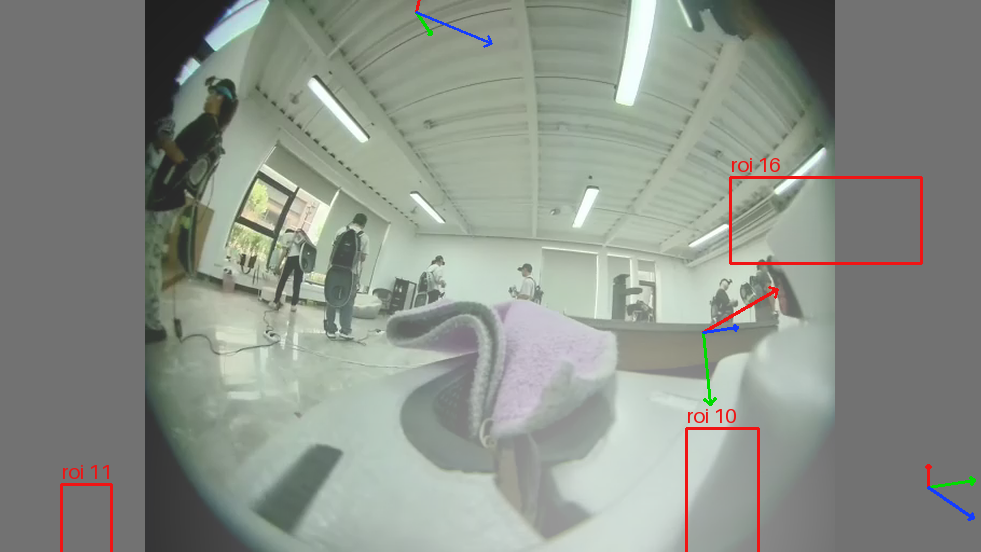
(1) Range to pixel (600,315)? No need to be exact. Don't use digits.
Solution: three hundred seventy centimetres
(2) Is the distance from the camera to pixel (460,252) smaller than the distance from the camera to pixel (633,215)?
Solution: no
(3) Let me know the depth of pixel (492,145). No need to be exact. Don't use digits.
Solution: two hundred centimetres
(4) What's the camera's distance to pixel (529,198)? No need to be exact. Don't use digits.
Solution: three hundred eight centimetres
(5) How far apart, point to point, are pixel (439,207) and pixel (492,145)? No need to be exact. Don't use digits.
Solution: two hundred thirteen centimetres
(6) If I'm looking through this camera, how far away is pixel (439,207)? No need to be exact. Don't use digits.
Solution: three hundred sixty-seven centimetres
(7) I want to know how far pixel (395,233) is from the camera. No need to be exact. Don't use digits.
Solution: four hundred thirty-three centimetres
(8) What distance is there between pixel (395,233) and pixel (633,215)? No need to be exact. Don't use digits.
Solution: five hundred eighty-eight centimetres
